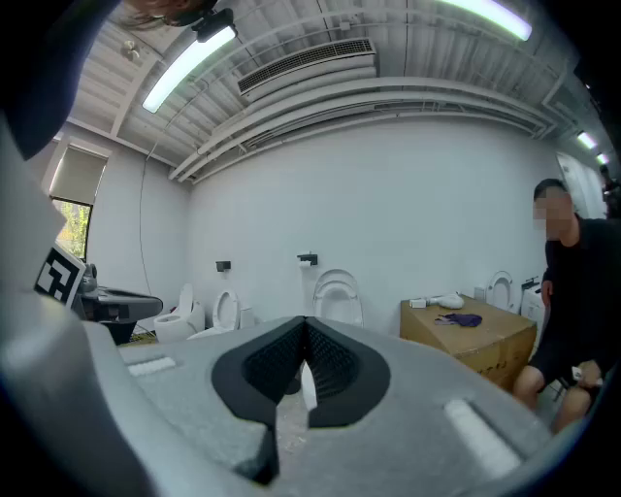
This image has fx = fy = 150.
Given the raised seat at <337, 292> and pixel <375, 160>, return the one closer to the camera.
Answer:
The raised seat at <337, 292>
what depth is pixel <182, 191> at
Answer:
2.06 metres
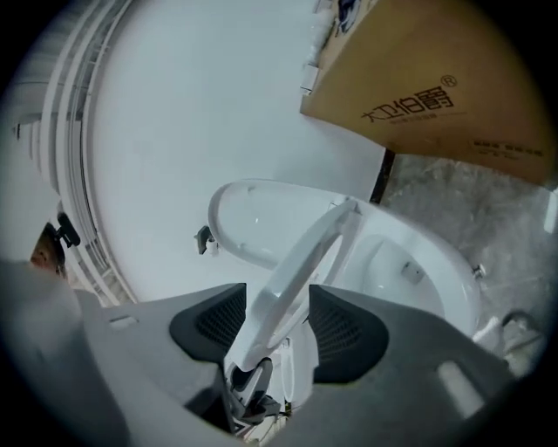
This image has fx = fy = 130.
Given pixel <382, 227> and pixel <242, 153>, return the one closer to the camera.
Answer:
Pixel <382, 227>
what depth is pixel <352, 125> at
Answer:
0.49 metres
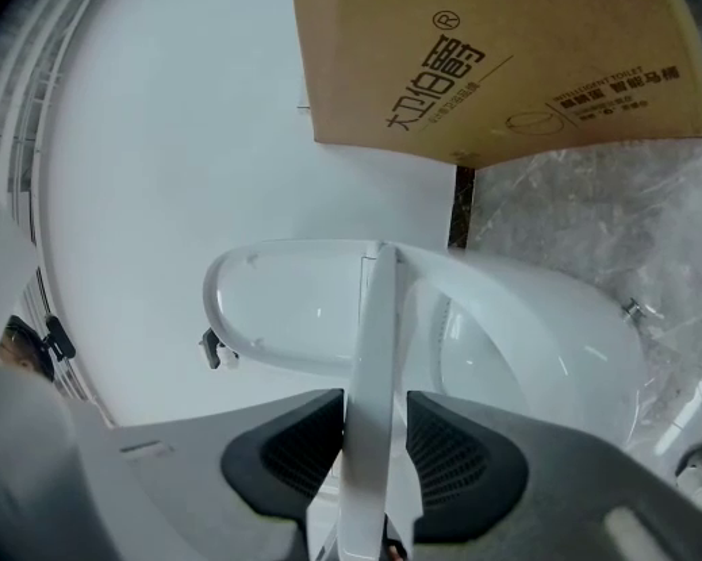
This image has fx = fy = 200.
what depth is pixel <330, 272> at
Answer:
0.54 metres
